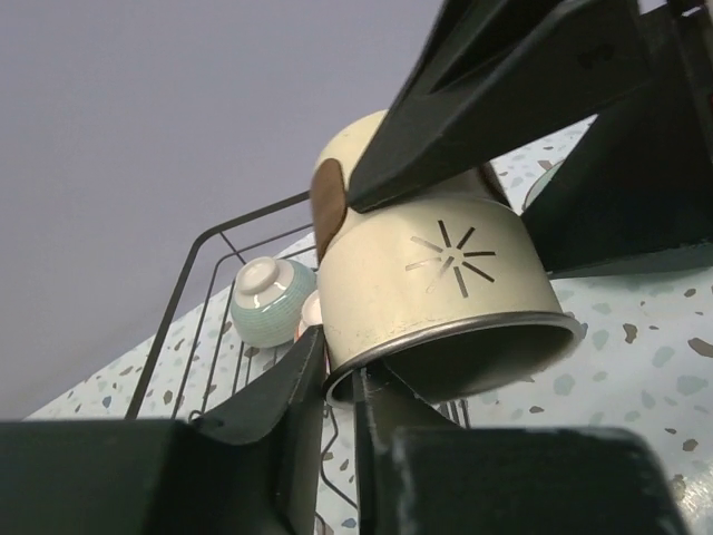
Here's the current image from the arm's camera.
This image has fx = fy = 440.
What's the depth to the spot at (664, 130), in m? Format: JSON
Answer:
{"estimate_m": 0.125}
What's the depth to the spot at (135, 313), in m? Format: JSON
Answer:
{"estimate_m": 0.611}
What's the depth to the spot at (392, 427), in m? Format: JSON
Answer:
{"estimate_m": 0.072}
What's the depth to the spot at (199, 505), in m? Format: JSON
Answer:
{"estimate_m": 0.043}
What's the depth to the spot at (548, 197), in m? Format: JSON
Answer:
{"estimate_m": 0.159}
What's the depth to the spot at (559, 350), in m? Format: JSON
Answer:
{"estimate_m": 0.133}
